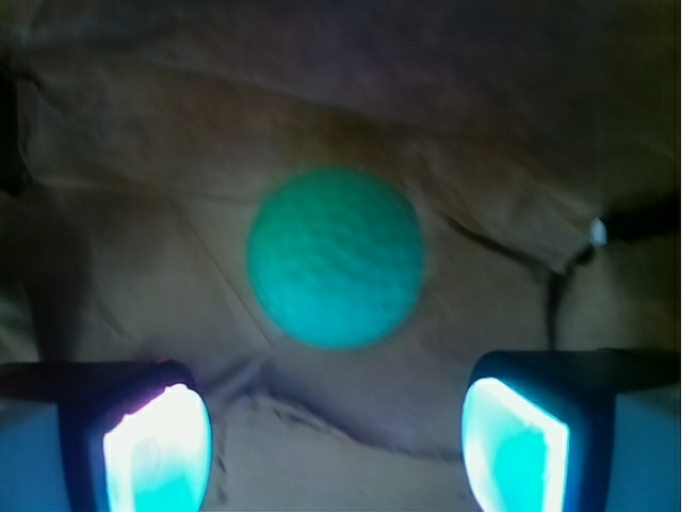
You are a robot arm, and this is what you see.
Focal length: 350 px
breadth of the green ball:
1.4in.
distance from camera to the green ball:
2.6in.
